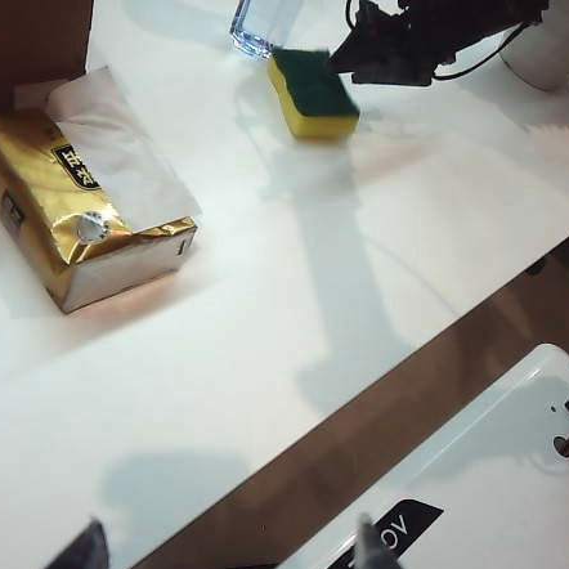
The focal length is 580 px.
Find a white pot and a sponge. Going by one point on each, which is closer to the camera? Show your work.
White pot: at (560, 46), depth ≈ 83.3 cm
Sponge: at (312, 94), depth ≈ 61.5 cm
Depths: 61.5 < 83.3
Answer: sponge
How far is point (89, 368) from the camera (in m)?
0.399
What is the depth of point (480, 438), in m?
0.506
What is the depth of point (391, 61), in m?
0.569
